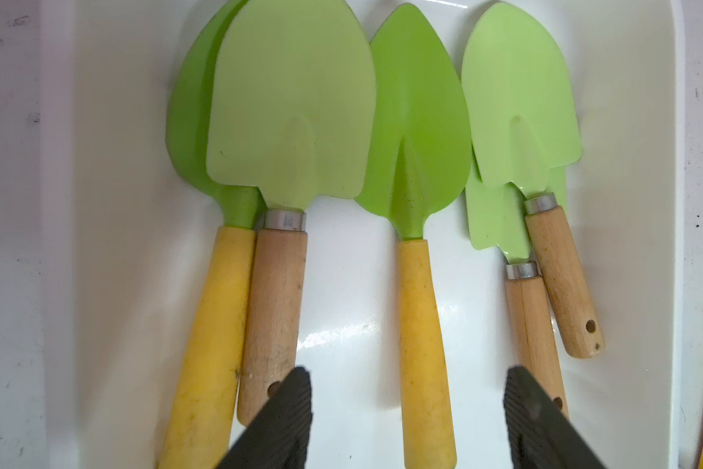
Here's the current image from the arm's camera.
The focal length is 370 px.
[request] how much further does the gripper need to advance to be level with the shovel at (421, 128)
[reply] 12.3 cm
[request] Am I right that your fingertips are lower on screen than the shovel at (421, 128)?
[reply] Yes
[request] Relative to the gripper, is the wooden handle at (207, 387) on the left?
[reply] Yes
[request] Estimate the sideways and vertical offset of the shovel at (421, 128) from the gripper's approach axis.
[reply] 0.8 cm right, then 2.5 cm up
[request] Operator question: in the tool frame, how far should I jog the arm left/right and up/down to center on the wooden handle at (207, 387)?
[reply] 7.8 cm left, then 4.4 cm down
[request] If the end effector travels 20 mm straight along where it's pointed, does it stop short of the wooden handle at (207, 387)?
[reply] Yes
